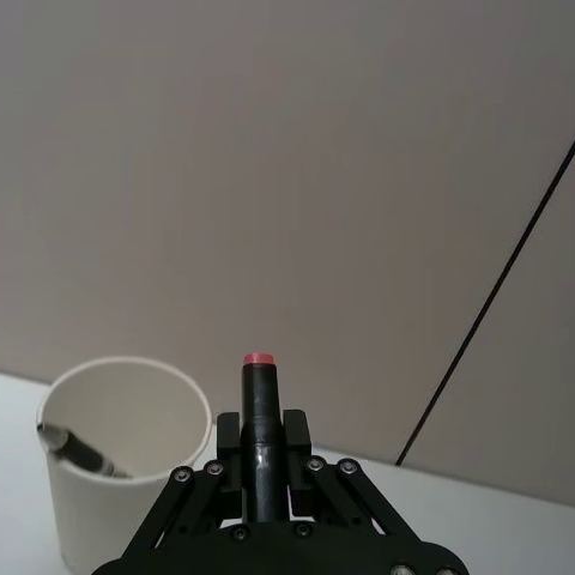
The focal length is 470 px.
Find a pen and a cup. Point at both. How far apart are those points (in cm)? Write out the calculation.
Pen: pixel (255, 403), depth ≈ 16.8 cm
Cup: pixel (114, 484), depth ≈ 21.7 cm
Gap in the image plane ≈ 8.2 cm
Depth gap = 21.7 − 16.8 = 4.9 cm
Total distance = √(gap in the image plane² + depth gap²) = √(8.2² + 4.9²) = 9.6 cm
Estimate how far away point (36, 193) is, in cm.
32.7
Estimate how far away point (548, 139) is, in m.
0.269
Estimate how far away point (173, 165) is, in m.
0.305
